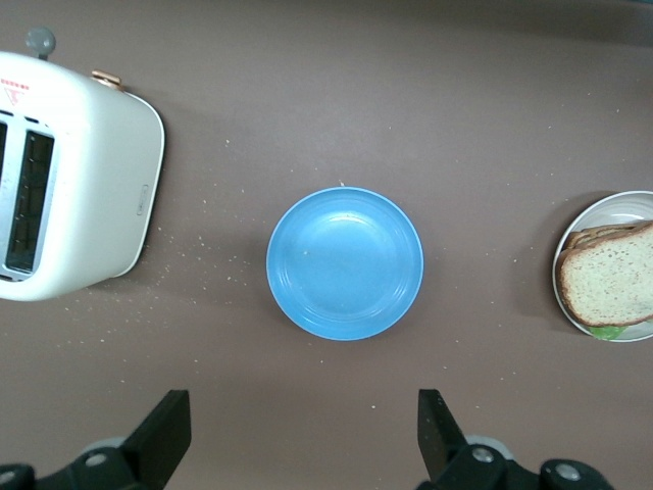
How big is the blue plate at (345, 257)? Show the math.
Actual size: about 19.9 cm
Edge pixels: (266, 263), (422, 263)
Apparent size = 422 - 266 = 156 px
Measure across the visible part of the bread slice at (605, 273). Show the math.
Actual size: about 11.5 cm
Edge pixels: (604, 236), (607, 324)
Apparent size = sqrt((607 - 604)^2 + (324 - 236)^2) = 88 px
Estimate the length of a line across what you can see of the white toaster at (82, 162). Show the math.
Actual size: about 20.4 cm
Edge pixels: (82, 75), (82, 287)
Apparent size = 287 - 75 = 212 px
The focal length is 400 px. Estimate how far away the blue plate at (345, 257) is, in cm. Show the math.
Depth = focal length * actual size / apparent size = 400 * 19.9 / 156 = 51.0 cm
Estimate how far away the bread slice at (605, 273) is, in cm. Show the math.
Depth = focal length * actual size / apparent size = 400 * 11.5 / 88 = 52.3 cm
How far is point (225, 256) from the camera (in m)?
0.524
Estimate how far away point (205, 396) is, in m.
0.555
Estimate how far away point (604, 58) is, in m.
0.487
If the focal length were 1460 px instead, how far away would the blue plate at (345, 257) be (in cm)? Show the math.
Depth = focal length * actual size / apparent size = 1460 * 19.9 / 156 = 186.2 cm
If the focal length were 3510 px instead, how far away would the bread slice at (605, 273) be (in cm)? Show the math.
Depth = focal length * actual size / apparent size = 3510 * 11.5 / 88 = 458.7 cm
